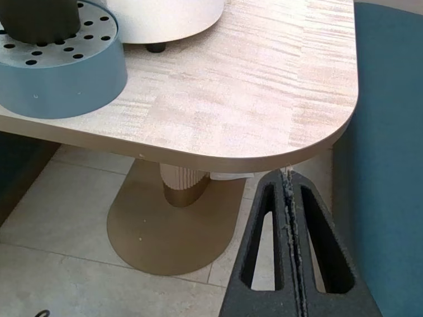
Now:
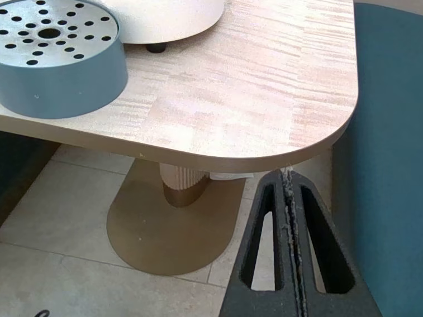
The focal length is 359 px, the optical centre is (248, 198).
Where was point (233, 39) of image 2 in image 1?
[233, 39]
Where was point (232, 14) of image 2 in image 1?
[231, 13]
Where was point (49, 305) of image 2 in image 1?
[49, 305]
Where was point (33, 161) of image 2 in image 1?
[33, 161]
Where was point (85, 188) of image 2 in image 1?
[86, 189]
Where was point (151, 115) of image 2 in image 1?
[151, 115]
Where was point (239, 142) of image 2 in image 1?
[238, 141]
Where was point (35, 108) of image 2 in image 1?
[34, 108]
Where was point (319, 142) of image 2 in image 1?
[319, 142]
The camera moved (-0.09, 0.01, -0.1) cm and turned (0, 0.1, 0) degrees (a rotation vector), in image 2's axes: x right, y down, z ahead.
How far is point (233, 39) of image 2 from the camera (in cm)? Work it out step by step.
Same point in image 1: (233, 39)
Lens distortion: small
Without the rotation = (233, 39) rotated by (0, -0.1, 0) degrees = (232, 39)
Shift in x = 232 - 233 = -1 px, too small to triangulate
Depth ≈ 41.0 cm
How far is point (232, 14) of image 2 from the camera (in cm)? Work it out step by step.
Same point in image 1: (231, 13)
Lens distortion: small
Without the rotation = (231, 13) rotated by (0, -0.1, 0) degrees = (230, 13)
Shift in x = 230 - 232 = -2 px, too small to triangulate
Depth ≈ 44.9 cm
